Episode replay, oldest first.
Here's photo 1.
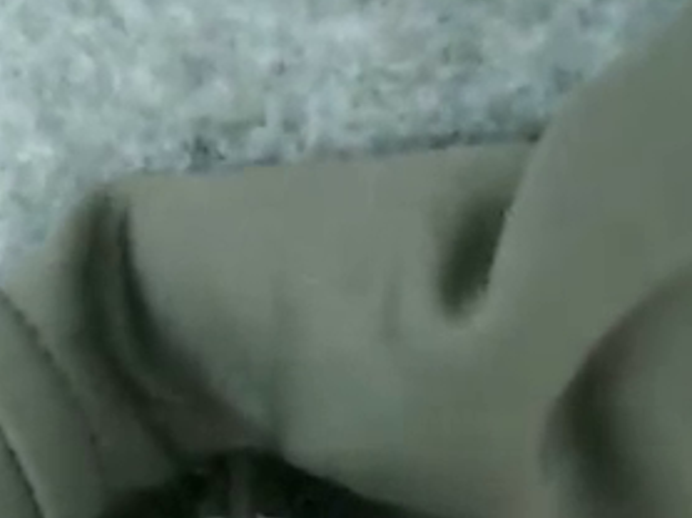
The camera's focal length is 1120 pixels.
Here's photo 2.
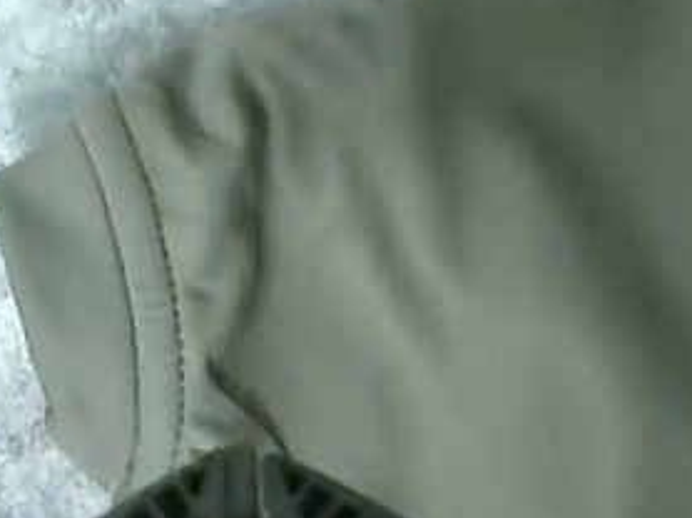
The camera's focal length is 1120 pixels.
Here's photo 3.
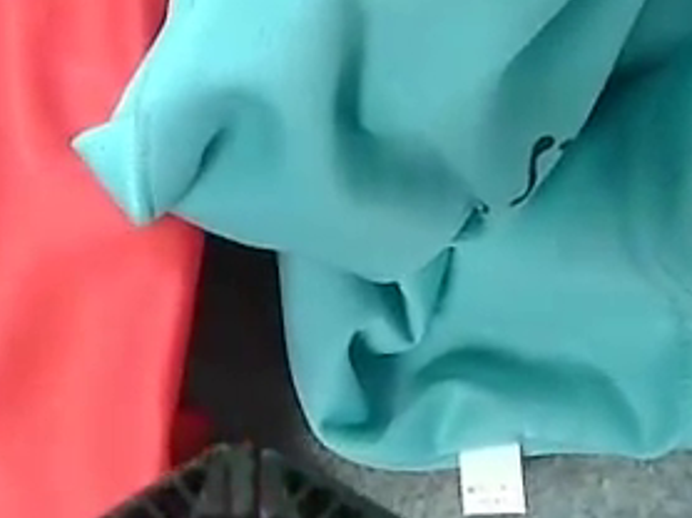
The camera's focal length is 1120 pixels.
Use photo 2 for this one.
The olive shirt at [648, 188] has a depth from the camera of 0.199 meters.
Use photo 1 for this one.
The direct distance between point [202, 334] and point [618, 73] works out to 0.046 meters.
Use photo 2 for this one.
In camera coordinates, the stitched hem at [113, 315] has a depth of 0.196 meters.
